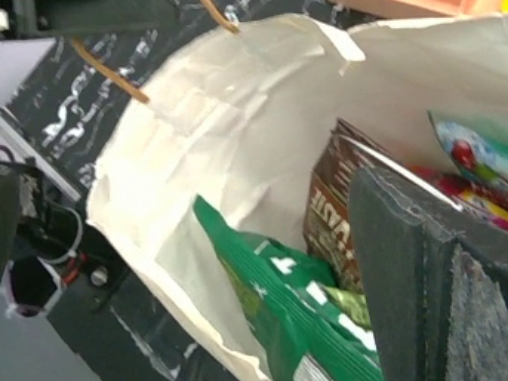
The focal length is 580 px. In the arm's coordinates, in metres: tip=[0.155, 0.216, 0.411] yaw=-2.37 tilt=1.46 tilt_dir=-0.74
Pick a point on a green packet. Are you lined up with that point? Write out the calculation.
Green packet: pixel (255, 261)
Spot straight below the gripper: (447, 371)
Offset right in the picture ≈ -0.060 m
Offset up in the picture ≈ 0.036 m
Picture right, in the arm's axes = (cos(yaw), sin(yaw)) = (cos(-2.37), sin(-2.37)) = (-0.717, -0.697)
Picture up, in the arm's axes = (-sin(yaw), cos(yaw)) = (0.697, -0.717)
Move = offset right * picture right + offset up * picture up = -0.060 * (-0.717, -0.697) + 0.036 * (0.697, -0.717) = (0.068, 0.016) m
Target = tip + move = (0.155, 0.216) + (0.068, 0.016) = (0.223, 0.232) m
Length of the move = sqrt(0.068^2 + 0.016^2) = 0.070 m
Lined up (within 0.02 m)? 0.070 >= 0.02, so no
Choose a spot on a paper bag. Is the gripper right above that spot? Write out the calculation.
Paper bag: pixel (233, 128)
Spot straight below the gripper: (447, 371)
Offset right in the picture ≈ -0.068 m
Offset up in the picture ≈ 0.122 m
Picture right, in the arm's axes = (cos(yaw), sin(yaw)) = (cos(-2.37), sin(-2.37)) = (-0.717, -0.697)
Picture up, in the arm's axes = (-sin(yaw), cos(yaw)) = (0.697, -0.717)
Move = offset right * picture right + offset up * picture up = -0.068 * (-0.717, -0.697) + 0.122 * (0.697, -0.717) = (0.134, -0.040) m
Target = tip + move = (0.155, 0.216) + (0.134, -0.040) = (0.289, 0.176) m
Length of the move = sqrt(0.134^2 + (-0.040)^2) = 0.140 m
Lined up (within 0.02 m)? 0.140 >= 0.02, so no
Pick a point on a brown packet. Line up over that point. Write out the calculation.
Brown packet: pixel (328, 239)
Spot straight below the gripper: (447, 371)
Offset right in the picture ≈ -0.031 m
Offset up in the picture ≈ 0.058 m
Picture right, in the arm's axes = (cos(yaw), sin(yaw)) = (cos(-2.37), sin(-2.37)) = (-0.717, -0.697)
Picture up, in the arm's axes = (-sin(yaw), cos(yaw)) = (0.697, -0.717)
Move = offset right * picture right + offset up * picture up = -0.031 * (-0.717, -0.697) + 0.058 * (0.697, -0.717) = (0.063, -0.020) m
Target = tip + move = (0.155, 0.216) + (0.063, -0.020) = (0.218, 0.196) m
Length of the move = sqrt(0.063^2 + (-0.020)^2) = 0.066 m
Lined up before moving (within 0.02 m)? 0.066 >= 0.02, so no
